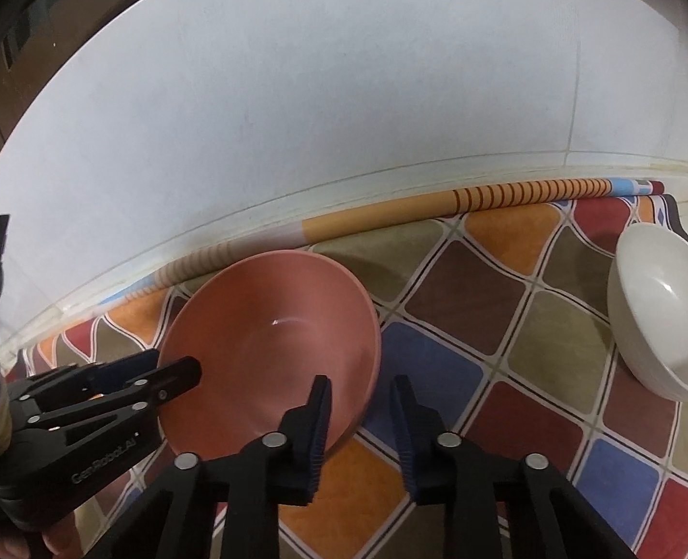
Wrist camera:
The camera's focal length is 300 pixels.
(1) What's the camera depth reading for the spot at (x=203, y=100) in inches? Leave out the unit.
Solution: 5.5
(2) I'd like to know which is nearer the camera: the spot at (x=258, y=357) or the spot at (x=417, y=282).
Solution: spot at (x=258, y=357)
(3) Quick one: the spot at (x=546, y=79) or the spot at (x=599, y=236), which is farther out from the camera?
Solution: spot at (x=599, y=236)
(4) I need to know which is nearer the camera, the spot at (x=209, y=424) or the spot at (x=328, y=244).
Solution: spot at (x=209, y=424)
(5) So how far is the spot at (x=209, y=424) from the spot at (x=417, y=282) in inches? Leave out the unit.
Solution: 6.1
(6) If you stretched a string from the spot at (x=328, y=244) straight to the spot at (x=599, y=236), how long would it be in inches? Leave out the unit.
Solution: 8.8
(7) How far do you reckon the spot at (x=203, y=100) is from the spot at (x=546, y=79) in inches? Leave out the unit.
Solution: 8.8
